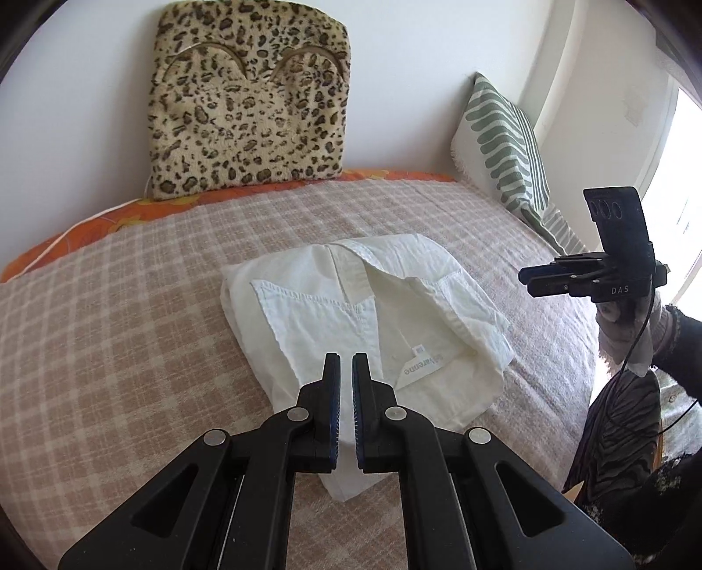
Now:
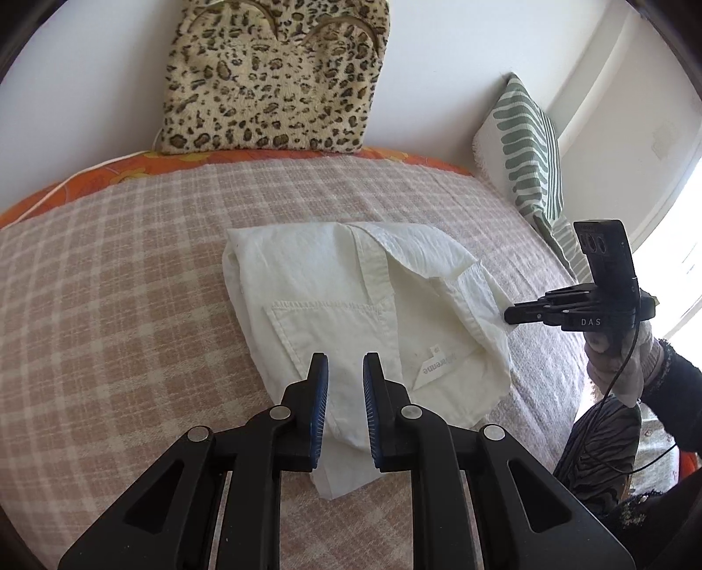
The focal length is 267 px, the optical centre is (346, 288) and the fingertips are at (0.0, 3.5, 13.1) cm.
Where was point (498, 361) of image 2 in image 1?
[487, 359]
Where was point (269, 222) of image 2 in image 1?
[261, 253]
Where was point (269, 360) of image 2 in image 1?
[271, 377]
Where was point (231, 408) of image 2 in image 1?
[242, 425]
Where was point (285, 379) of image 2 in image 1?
[287, 390]
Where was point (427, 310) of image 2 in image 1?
[412, 314]
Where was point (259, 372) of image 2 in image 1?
[264, 390]
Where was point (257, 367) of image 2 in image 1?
[262, 385]
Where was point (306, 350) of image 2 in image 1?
[304, 362]
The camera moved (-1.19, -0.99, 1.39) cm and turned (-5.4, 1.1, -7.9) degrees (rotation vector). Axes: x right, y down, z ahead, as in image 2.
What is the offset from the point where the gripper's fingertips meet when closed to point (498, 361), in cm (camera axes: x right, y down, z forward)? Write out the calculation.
In image 1: (487, 359)
Lens distortion: too large to triangulate
Depth ≈ 18.8 cm
Right of the camera ≈ 12.4 cm
Down from the camera ≈ 5.9 cm
Offset = (right, down, depth) - fingertips = (12.4, 5.9, 18.8) - (0.0, 3.5, 13.1) = (12.4, 2.4, 5.7) cm
Would the fingertips close on that exact spot? no
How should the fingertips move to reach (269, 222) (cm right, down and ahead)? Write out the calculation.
In image 1: (261, 253)
Lens distortion: small
Without the rotation = (261, 253) rotated by (5.4, -1.1, 7.9) degrees = (261, 215)
Shift in x = 261 - 269 = -8 px, too small to triangulate
Depth ≈ 26.7 cm
Right of the camera ≈ -8.2 cm
Down from the camera ≈ -7.0 cm
Offset = (right, down, depth) - fingertips = (-8.2, -7.0, 26.7) - (0.0, 3.5, 13.1) = (-8.2, -10.5, 13.6) cm
Would the fingertips close on that exact spot? no
